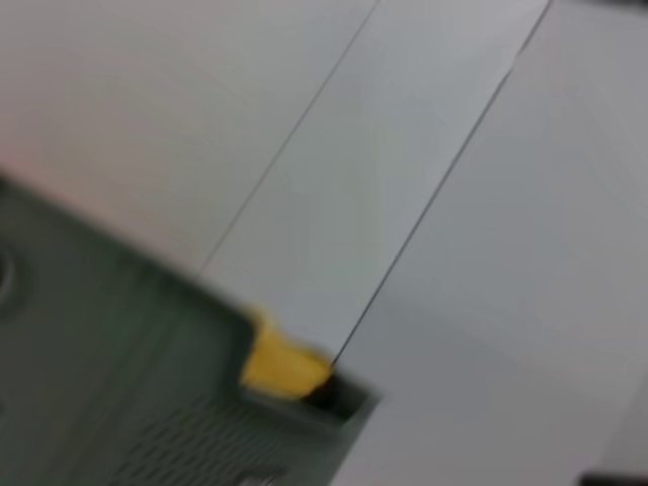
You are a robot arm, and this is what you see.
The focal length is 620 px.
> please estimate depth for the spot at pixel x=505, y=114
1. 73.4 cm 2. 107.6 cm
2. 107.6 cm
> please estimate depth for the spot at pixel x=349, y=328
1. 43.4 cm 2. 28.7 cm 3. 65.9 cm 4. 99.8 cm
4. 99.8 cm
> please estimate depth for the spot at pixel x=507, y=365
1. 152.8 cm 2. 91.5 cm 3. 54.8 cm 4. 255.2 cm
2. 91.5 cm
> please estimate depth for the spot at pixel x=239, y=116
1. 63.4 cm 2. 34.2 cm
1. 63.4 cm
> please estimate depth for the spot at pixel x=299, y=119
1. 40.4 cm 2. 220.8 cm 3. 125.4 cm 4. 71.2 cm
4. 71.2 cm
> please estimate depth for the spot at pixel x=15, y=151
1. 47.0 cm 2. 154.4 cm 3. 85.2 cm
1. 47.0 cm
